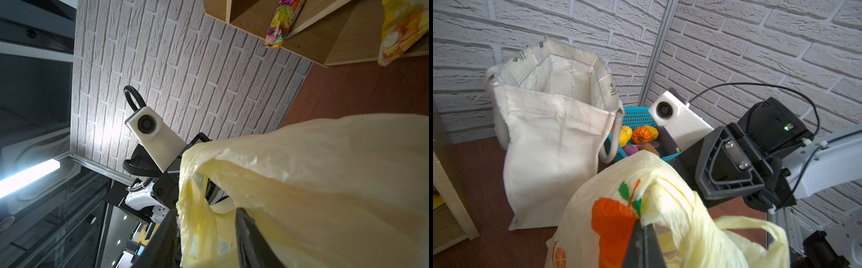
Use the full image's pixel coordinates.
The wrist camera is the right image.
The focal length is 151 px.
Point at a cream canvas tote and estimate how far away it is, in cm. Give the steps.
Pixel: (553, 139)
Opposite edges: (498, 141), (622, 120)
Size in the image = √((622 − 498)² + (141 − 120)²) = 126 px
True size ≈ 19.1 cm
Distance from the camera = focal length × true size ÷ size in the image = 151 × 19.1 ÷ 126 = 22.9 cm
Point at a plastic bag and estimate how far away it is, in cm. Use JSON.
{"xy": [614, 220], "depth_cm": 9.3}
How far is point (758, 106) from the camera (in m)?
0.217
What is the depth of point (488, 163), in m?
0.354
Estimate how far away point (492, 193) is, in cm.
30.8
